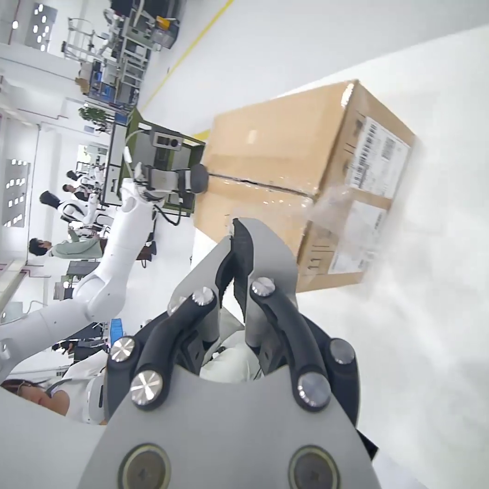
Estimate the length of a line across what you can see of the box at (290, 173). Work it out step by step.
True size: about 34.8 cm
Opposite edges: (207, 144), (389, 207)
Size in pixels = sqrt((389 - 207)^2 + (207 - 144)^2) = 193 px
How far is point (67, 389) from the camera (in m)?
0.710
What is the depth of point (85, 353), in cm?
336.4
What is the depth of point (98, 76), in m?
4.891
